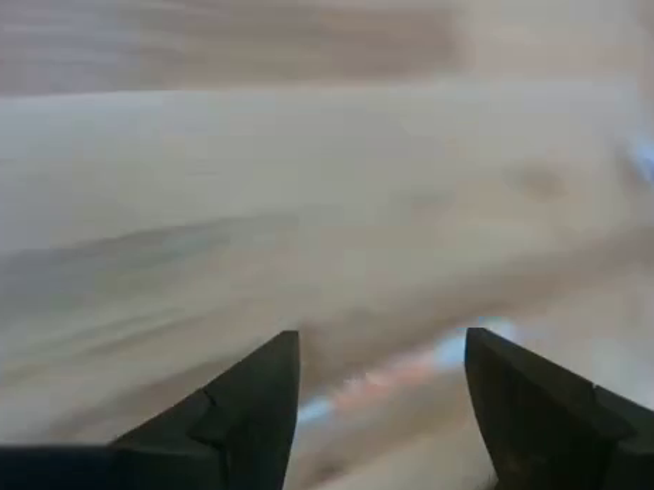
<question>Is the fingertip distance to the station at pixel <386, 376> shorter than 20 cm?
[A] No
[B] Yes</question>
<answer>[B] Yes</answer>
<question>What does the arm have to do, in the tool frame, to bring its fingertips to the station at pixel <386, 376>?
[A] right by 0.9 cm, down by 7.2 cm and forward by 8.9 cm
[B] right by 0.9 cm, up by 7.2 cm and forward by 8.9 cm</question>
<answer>[A] right by 0.9 cm, down by 7.2 cm and forward by 8.9 cm</answer>
